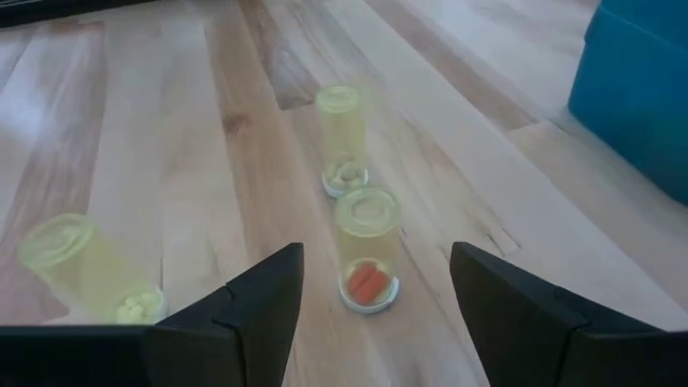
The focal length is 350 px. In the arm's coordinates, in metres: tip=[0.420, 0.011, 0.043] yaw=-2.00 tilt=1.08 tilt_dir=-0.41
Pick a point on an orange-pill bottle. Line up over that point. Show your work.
Orange-pill bottle: pixel (367, 249)
Spot straight below the gripper: (374, 326)
Error right in the picture ≈ -0.003 m
Error up in the picture ≈ 0.010 m
Picture right, in the arm's axes = (cos(yaw), sin(yaw)) = (cos(-2.00), sin(-2.00)) = (-0.416, -0.909)
Picture up, in the arm's axes = (-sin(yaw), cos(yaw)) = (0.909, -0.416)
Move = error right × picture right + error up × picture up = -0.003 × (-0.416, -0.909) + 0.010 × (0.909, -0.416) = (0.010, -0.001) m
New position = tip + move = (0.420, 0.011) + (0.010, -0.001) = (0.430, 0.010) m
Length of the move = √(0.010² + (-0.001)²) = 0.010 m
Lined up to begin with (within 0.02 m)? 0.010 < 0.02, so yes
